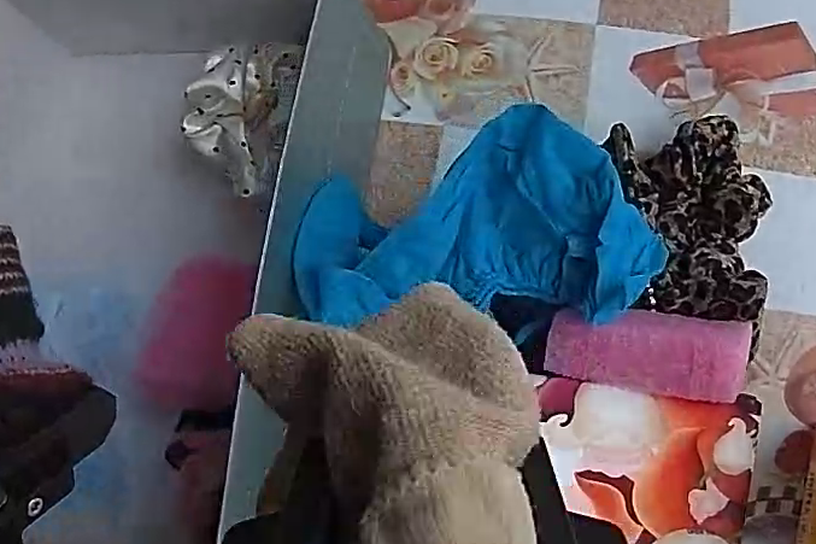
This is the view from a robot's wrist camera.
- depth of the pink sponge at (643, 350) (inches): 10
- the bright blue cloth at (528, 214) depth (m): 0.27
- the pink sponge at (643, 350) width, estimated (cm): 3
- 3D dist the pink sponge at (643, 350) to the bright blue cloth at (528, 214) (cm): 6
